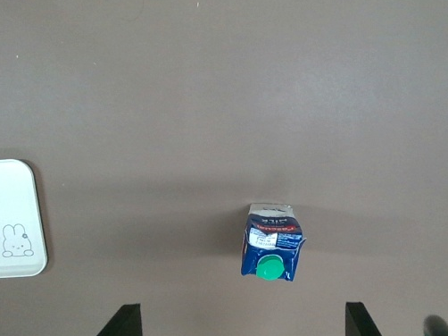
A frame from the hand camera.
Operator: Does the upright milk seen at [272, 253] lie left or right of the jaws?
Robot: right
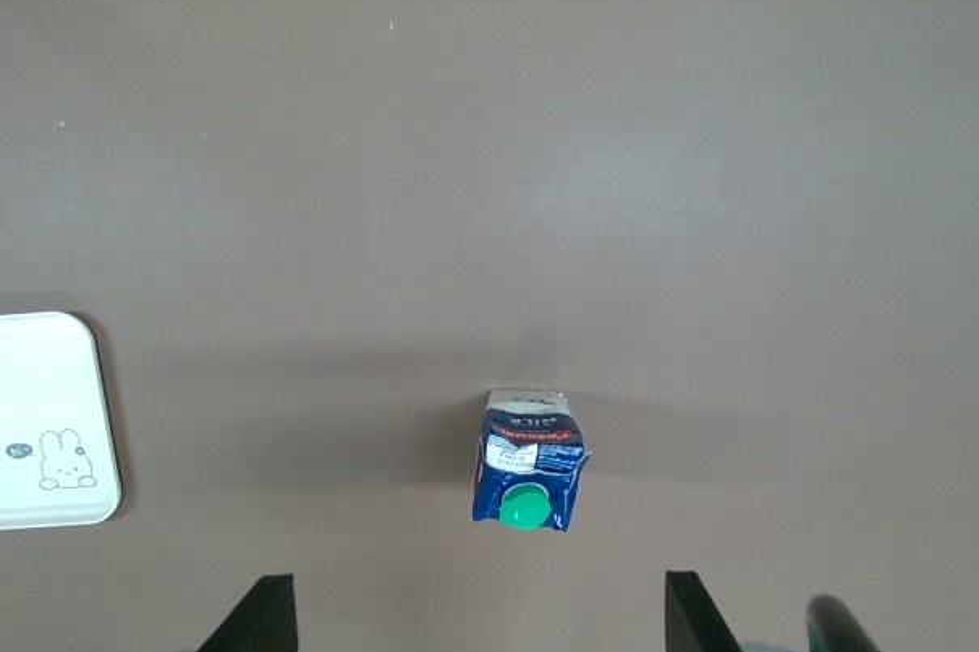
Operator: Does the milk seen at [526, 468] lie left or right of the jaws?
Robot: right
